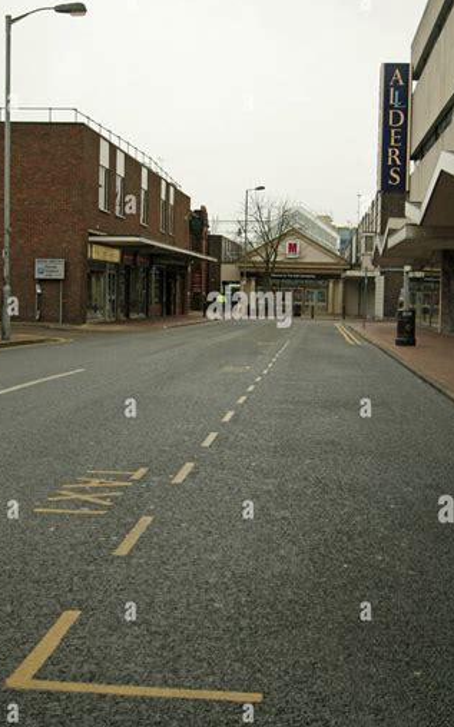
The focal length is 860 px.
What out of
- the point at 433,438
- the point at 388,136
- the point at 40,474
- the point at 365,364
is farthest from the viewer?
the point at 388,136

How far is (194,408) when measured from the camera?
12113mm

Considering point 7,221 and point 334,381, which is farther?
point 7,221

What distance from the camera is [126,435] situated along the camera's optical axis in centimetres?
966

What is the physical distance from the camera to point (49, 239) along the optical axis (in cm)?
3860

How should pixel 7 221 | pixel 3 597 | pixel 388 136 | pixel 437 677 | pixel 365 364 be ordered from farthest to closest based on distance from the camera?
pixel 388 136, pixel 7 221, pixel 365 364, pixel 3 597, pixel 437 677

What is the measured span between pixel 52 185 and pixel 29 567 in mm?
35515

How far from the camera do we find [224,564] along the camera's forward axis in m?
5.07

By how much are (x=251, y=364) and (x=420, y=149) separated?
26.4 meters

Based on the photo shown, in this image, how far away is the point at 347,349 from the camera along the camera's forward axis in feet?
89.5

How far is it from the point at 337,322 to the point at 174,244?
1282 centimetres

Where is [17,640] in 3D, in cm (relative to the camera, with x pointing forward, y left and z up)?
(392, 94, -125)

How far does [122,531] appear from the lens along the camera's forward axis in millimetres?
5779

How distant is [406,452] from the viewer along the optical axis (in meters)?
8.92

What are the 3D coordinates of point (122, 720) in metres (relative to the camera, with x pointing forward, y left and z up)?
(3.19, 0.38, -1.31)

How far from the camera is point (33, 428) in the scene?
1005cm

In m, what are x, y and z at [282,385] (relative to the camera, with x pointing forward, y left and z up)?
(15.55, -1.02, -0.40)

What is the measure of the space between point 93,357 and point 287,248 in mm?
58106

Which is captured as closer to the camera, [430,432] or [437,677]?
[437,677]

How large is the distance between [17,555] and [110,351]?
18.7 m

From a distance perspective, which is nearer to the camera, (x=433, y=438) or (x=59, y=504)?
(x=59, y=504)

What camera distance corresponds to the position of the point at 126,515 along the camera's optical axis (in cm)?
616

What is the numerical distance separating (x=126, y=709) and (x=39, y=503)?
3403 millimetres
